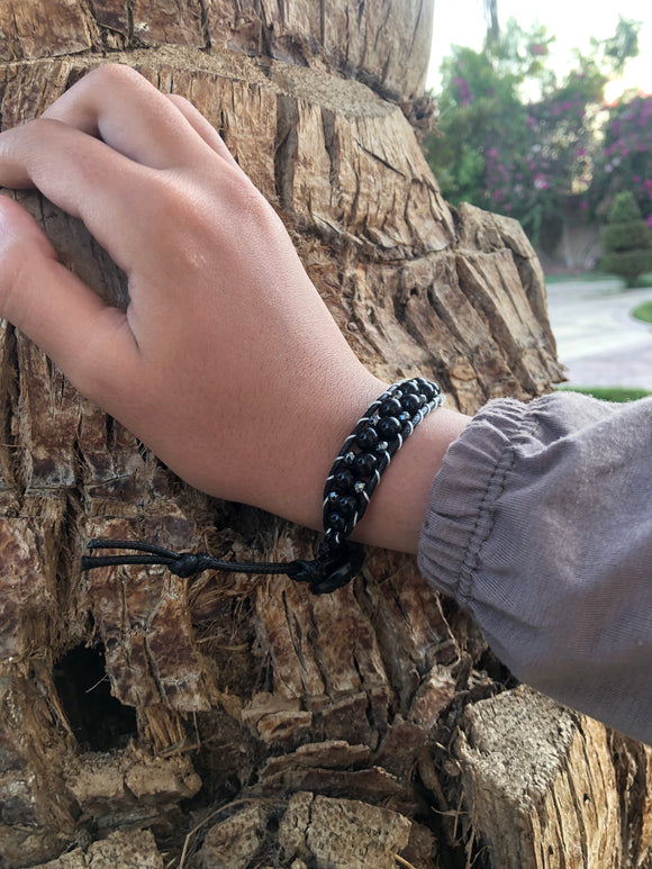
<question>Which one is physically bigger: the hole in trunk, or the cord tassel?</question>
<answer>the cord tassel</answer>
